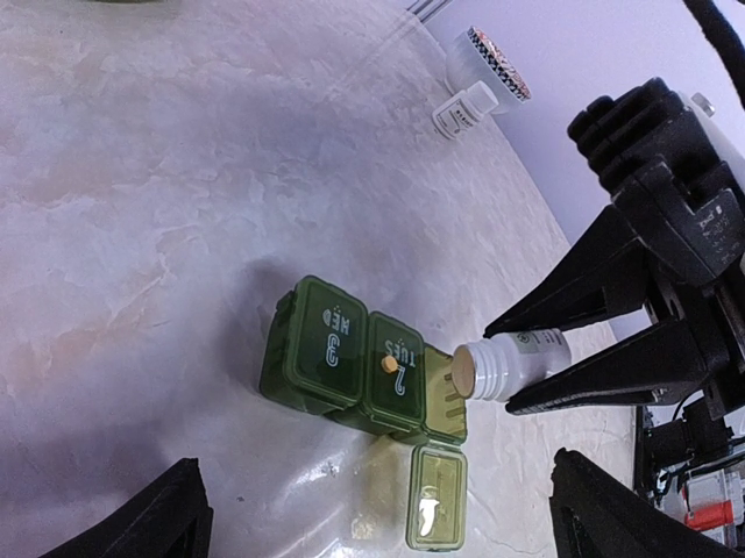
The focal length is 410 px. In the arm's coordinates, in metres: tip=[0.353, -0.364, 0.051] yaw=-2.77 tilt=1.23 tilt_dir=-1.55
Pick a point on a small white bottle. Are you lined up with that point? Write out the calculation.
Small white bottle: pixel (512, 363)
Spot straight below the gripper: (288, 494)
Offset right in the image ≈ 0.061 m
Offset up in the image ≈ 0.047 m
Image right, in the arm's axes = (cos(yaw), sin(yaw)) = (cos(-2.77), sin(-2.77)) = (-0.932, -0.363)
Image up, in the arm's axes = (-sin(yaw), cos(yaw)) = (0.363, -0.932)
Move = offset right * image right + offset up * image up = 0.061 * (-0.932, -0.363) + 0.047 * (0.363, -0.932) = (-0.040, -0.066) m
New position = tip + move = (0.353, -0.364) + (-0.040, -0.066) = (0.313, -0.430) m
Length of the move = sqrt((-0.040)^2 + (-0.066)^2) = 0.077 m
Lined up (within 0.02 m)? 0.077 >= 0.02, so no
